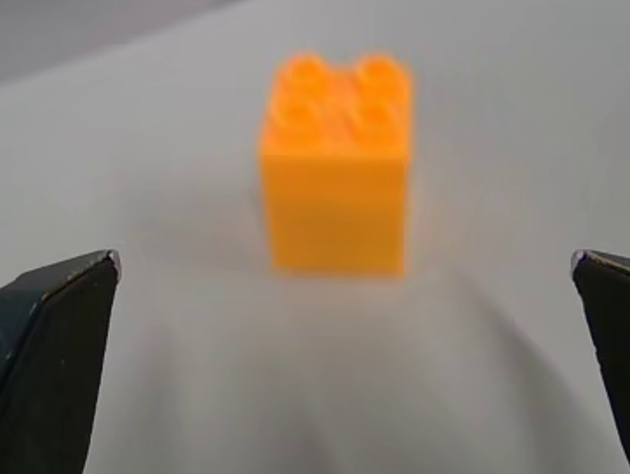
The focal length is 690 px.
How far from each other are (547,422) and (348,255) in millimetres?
55

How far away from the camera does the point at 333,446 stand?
0.429 feet

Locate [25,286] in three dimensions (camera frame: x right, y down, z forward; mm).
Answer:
(-34, 6, 79)

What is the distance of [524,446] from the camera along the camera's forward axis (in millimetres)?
129

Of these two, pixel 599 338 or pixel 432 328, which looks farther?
pixel 432 328

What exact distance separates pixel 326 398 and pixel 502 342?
0.039 meters

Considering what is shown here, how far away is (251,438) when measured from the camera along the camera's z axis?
0.133 metres

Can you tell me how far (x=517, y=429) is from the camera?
0.432ft

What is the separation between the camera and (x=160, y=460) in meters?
0.128

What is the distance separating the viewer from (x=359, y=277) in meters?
0.160

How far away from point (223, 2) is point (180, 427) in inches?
6.94

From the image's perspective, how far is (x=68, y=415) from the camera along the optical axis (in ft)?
0.257

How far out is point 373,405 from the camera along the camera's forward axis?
0.450 feet

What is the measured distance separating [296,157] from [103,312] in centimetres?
6.0

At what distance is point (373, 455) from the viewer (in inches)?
5.09

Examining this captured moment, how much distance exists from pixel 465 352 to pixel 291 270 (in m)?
0.044

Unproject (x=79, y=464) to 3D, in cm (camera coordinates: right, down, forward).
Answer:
(-2.9, 2.7, 8.2)

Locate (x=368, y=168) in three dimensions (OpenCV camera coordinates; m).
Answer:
(0.011, -0.014, 0.141)

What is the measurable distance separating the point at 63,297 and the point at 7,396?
1.7 cm
